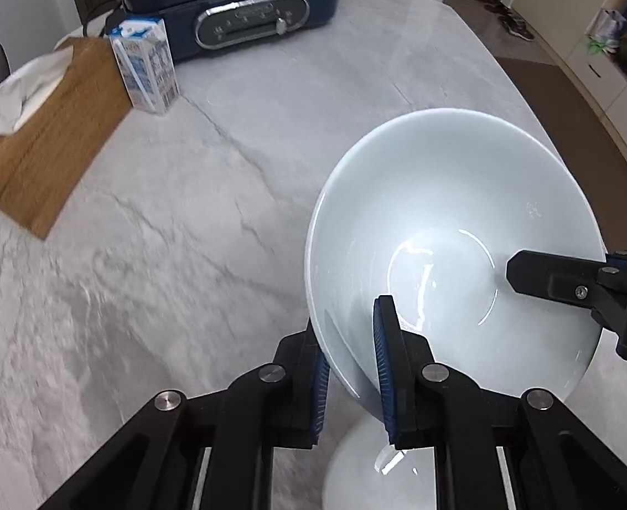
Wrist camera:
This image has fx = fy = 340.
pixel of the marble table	(142, 253)
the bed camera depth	Bed not visible.
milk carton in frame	Y.
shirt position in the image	Can't see any shirt.
